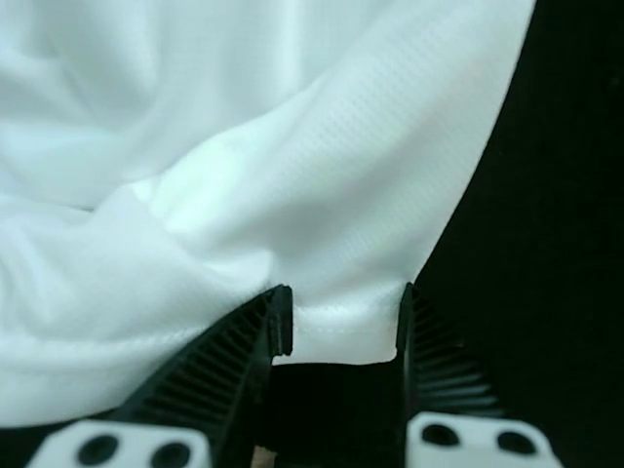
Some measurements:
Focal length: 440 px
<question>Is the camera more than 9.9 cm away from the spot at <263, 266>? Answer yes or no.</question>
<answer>yes</answer>
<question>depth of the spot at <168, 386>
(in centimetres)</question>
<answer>around 9.1 cm</answer>
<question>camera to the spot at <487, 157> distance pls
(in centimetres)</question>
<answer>around 11.0 cm</answer>
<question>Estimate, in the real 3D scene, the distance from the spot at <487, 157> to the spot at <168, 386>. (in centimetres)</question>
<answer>around 9.1 cm</answer>
